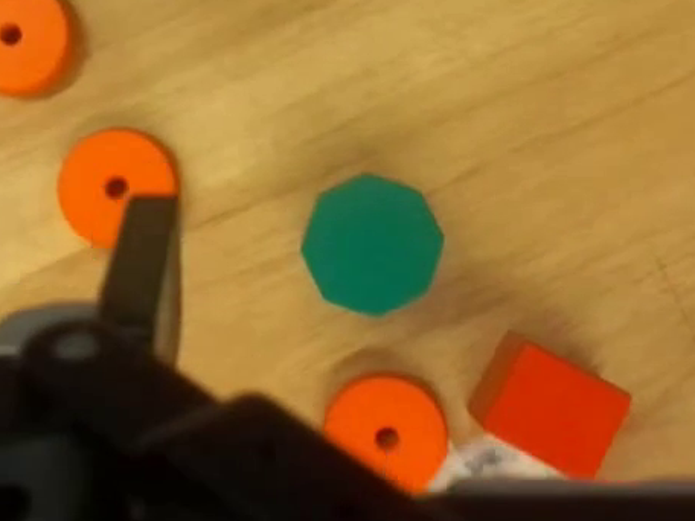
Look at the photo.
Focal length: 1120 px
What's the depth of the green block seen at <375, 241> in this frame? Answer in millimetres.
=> It's 304 millimetres away.
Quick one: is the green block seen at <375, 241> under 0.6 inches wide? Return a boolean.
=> False
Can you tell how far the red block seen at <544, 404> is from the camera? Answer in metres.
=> Looks like 0.30 metres.
